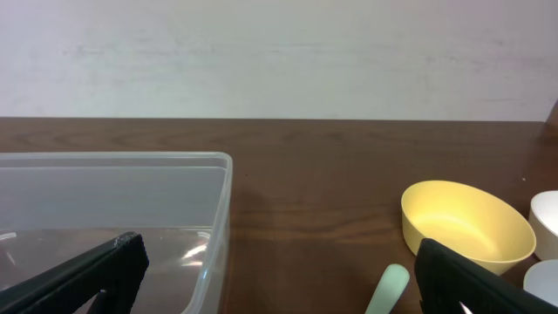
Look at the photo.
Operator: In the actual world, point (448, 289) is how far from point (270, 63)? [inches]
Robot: roughly 20.5 inches
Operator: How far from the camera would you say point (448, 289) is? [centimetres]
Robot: roughly 7.8 centimetres
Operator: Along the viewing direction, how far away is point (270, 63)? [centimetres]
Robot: roughly 54.7 centimetres
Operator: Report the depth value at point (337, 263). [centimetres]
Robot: roughly 29.6 centimetres
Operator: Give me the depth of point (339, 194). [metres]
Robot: roughly 0.396 metres
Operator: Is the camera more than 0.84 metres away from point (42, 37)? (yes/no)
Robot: no
